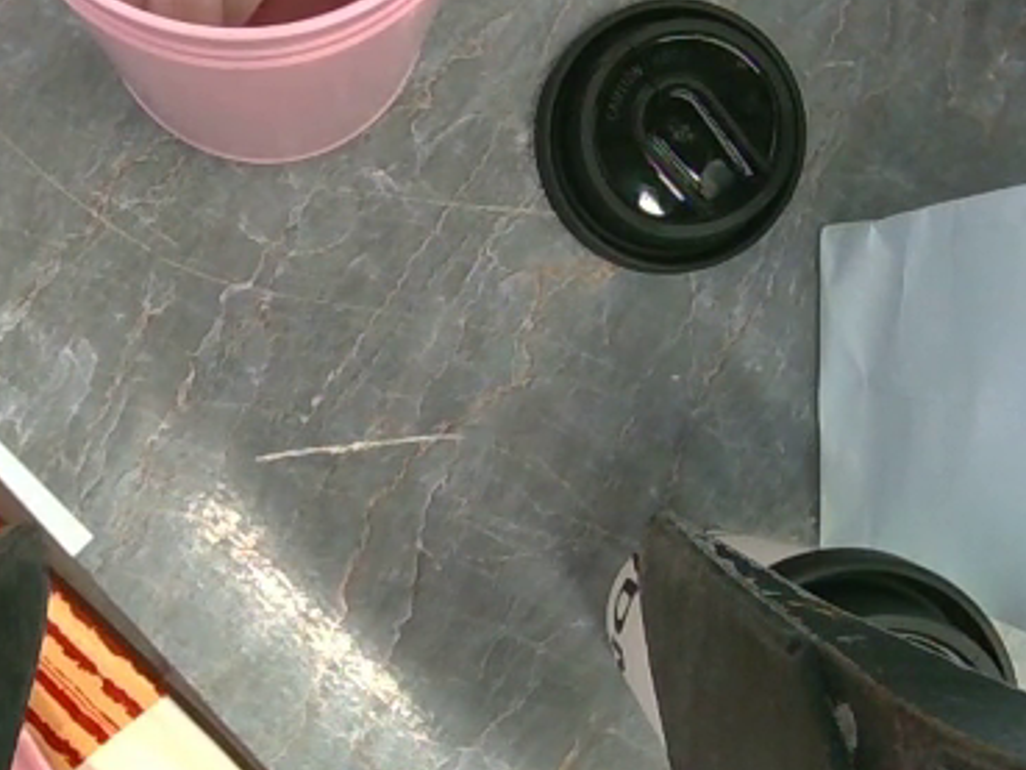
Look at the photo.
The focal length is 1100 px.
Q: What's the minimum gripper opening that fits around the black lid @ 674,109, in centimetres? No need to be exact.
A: The black lid @ 674,109: about 8 cm.
